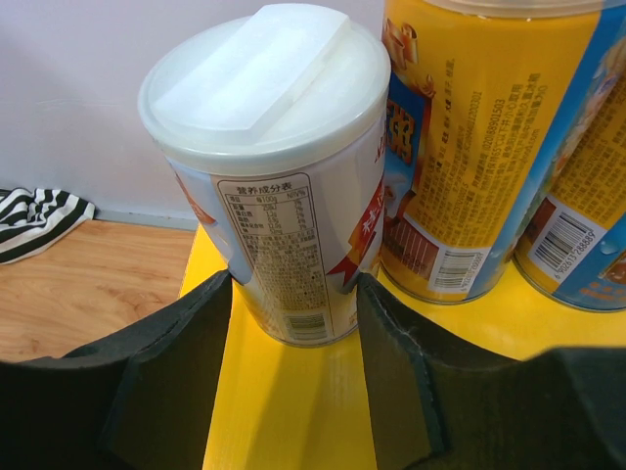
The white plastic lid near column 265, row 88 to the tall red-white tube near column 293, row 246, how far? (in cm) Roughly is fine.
4 cm.

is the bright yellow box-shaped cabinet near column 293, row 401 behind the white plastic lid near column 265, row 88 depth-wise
Yes.

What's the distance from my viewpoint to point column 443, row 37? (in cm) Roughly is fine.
9 cm.

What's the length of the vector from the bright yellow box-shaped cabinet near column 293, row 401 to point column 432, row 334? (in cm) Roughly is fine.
10 cm.

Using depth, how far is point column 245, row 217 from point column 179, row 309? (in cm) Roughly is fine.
3 cm.

